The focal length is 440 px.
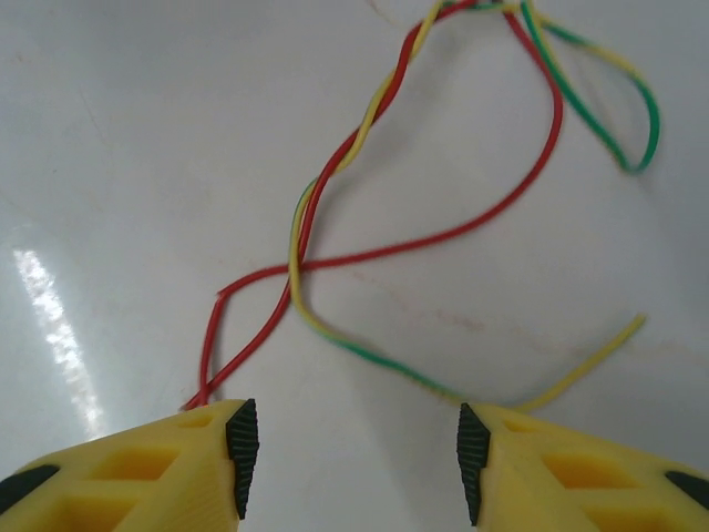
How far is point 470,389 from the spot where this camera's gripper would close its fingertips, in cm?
7.5

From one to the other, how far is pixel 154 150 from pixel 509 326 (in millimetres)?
149

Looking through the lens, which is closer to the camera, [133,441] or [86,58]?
[133,441]

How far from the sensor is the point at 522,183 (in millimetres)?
165

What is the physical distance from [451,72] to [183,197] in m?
0.115

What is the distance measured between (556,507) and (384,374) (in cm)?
10.1

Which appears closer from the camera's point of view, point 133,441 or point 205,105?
point 133,441

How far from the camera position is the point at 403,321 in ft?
0.520

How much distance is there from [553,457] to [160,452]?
0.215 ft

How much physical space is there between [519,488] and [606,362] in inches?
4.54

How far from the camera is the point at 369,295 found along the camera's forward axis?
0.160 metres

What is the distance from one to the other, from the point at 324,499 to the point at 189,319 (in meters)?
0.079

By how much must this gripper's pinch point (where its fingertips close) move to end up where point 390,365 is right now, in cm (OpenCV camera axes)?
(1.2, 0.2, 6.3)

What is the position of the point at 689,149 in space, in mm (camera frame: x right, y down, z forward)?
(130, -45, 167)

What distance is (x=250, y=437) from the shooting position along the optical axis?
0.090 metres

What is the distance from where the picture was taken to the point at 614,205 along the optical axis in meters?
0.164

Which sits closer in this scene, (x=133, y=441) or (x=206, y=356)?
(x=133, y=441)

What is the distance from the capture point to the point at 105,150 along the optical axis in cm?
16.6

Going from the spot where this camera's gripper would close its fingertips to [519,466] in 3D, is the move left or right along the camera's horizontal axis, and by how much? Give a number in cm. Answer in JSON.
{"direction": "right", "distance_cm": 2.4}

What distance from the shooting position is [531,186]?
0.165 m

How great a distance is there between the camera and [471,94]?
0.169 m

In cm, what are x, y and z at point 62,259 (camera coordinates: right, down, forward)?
(-10.8, -0.2, 16.1)

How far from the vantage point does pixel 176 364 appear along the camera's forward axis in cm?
15.6

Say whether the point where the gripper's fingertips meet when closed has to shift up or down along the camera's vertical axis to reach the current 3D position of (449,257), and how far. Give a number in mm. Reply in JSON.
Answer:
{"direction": "up", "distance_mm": 37}

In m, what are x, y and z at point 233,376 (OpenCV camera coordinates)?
(-0.043, 0.040, 0.156)
